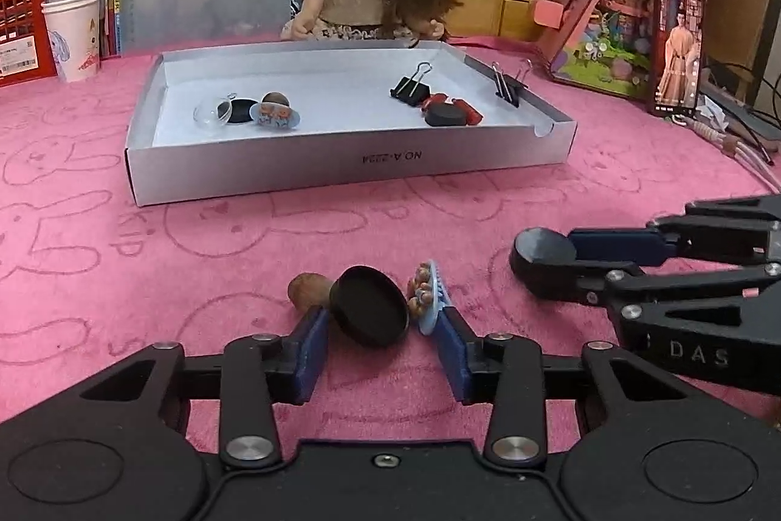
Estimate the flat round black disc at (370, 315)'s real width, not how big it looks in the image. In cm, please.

3.4 cm.

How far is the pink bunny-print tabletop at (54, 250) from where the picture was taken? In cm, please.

19.2 cm.

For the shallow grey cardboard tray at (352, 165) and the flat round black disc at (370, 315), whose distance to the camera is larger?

The shallow grey cardboard tray.

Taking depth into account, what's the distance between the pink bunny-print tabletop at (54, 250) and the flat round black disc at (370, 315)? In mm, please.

172 mm.

